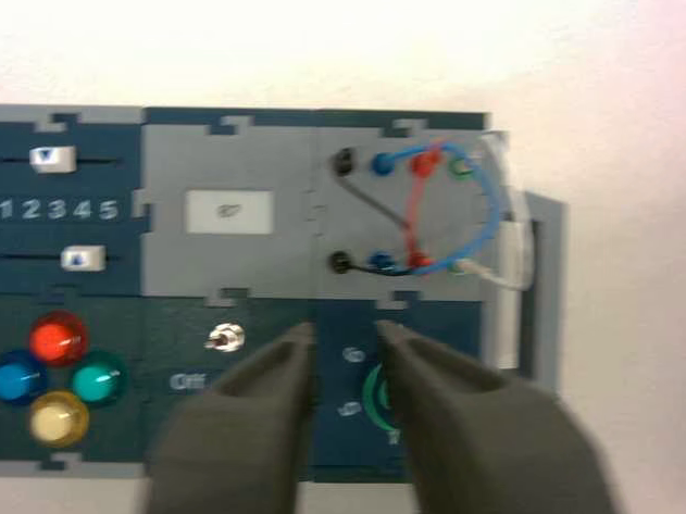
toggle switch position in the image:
<226, 339>
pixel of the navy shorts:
No navy shorts visible
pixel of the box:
<226, 159>
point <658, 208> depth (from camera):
37.8 centimeters
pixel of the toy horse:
No toy horse in this image
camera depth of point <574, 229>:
37.4 centimeters
